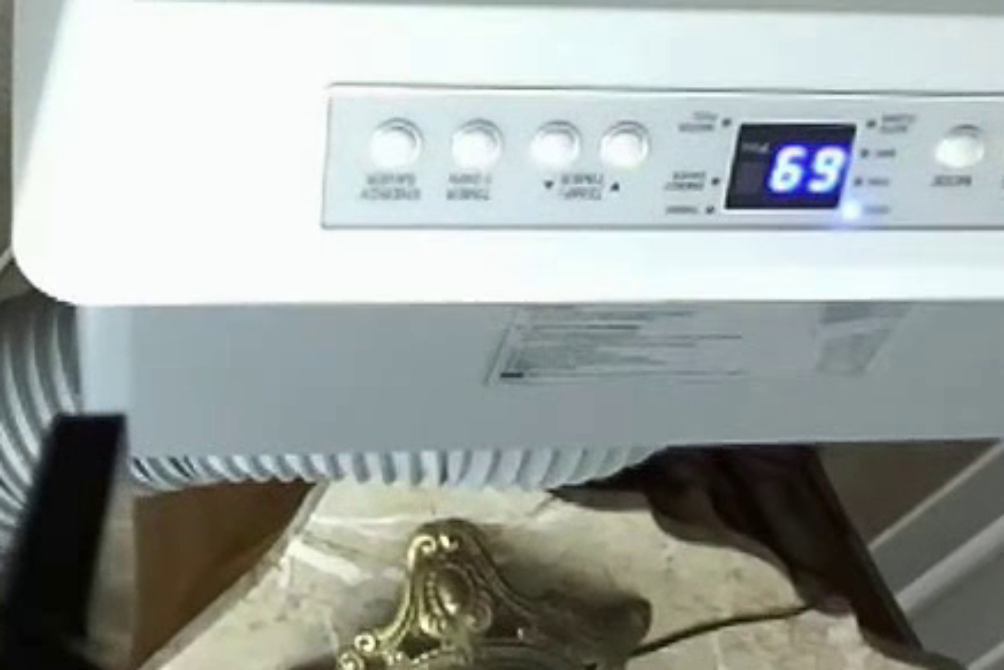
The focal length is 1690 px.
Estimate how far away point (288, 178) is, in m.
0.53
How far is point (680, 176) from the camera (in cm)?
54.2
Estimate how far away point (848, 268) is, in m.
0.56
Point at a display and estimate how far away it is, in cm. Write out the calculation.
Location: (788, 155)
Opposite edges: (733, 166), (848, 166)
Size in the image = 848 - 733 = 115 px
Physical size ≈ 3.9 cm
Depth = focal length * physical size / size in the image = 1690 * 3.9 / 115 = 57.3 cm
